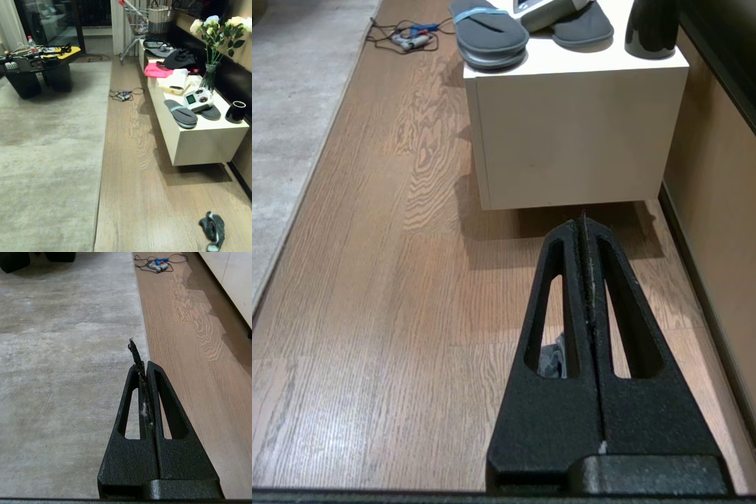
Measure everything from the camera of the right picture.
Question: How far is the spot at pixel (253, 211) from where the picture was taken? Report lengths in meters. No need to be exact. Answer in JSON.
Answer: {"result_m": 1.15}

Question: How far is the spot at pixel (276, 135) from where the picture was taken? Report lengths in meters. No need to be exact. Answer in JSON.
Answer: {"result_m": 1.37}

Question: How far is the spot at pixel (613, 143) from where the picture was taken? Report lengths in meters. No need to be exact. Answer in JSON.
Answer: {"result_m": 0.85}

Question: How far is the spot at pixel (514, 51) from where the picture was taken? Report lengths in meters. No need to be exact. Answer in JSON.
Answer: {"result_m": 0.74}

